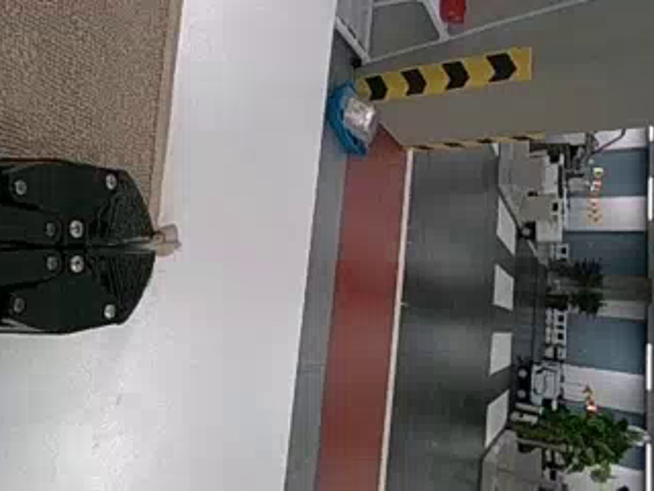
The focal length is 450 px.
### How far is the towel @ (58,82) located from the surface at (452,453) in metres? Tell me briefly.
Somewhere around 4.80 m.

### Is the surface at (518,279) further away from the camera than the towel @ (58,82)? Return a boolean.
true

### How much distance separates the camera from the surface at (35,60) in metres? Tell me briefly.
0.18 m.

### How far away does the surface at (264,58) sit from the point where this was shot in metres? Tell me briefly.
About 0.30 m.

